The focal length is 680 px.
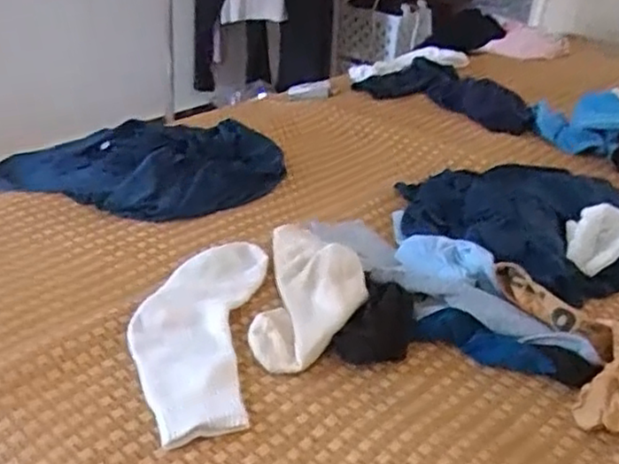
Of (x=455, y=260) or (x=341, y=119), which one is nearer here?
(x=455, y=260)

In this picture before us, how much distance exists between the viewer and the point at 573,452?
55.6 cm

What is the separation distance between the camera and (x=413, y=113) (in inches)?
45.85

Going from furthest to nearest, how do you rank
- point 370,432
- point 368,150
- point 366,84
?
1. point 366,84
2. point 368,150
3. point 370,432

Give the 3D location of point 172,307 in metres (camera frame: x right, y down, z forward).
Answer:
(-0.136, 0.075, 0.664)

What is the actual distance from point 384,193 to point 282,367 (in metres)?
0.379

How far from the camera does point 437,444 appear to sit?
0.546 meters

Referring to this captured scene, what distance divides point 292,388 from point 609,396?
10.39 inches

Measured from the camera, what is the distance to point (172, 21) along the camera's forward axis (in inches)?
90.05

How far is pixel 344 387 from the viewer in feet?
1.967

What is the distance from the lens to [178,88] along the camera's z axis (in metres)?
2.515

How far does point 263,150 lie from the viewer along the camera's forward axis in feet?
3.110

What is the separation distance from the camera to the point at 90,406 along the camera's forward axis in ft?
1.854

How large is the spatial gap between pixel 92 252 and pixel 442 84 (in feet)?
2.440

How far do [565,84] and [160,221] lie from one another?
3.031 ft

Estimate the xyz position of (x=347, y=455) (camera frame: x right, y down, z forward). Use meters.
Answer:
(0.030, 0.177, 0.536)

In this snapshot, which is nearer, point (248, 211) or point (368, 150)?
point (248, 211)

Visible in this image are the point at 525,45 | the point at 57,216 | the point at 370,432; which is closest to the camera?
the point at 370,432

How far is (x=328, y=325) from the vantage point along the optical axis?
63.4 centimetres

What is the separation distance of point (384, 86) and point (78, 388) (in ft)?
2.828

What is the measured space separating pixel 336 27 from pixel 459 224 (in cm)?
166.9

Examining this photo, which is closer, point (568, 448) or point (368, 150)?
point (568, 448)

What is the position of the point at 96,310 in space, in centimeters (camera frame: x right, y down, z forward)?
(-21.2, 7.8, 66.7)
